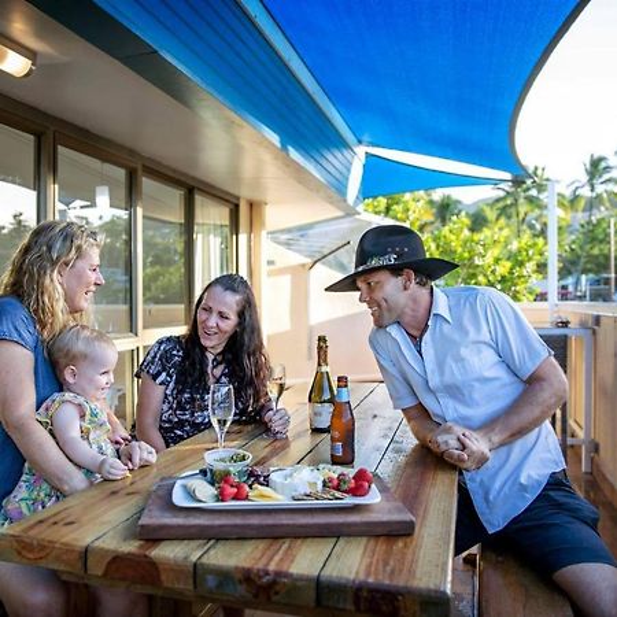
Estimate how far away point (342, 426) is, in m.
1.80
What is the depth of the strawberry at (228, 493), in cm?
131.6
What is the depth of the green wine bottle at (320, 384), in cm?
226.6
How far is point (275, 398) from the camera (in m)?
2.43
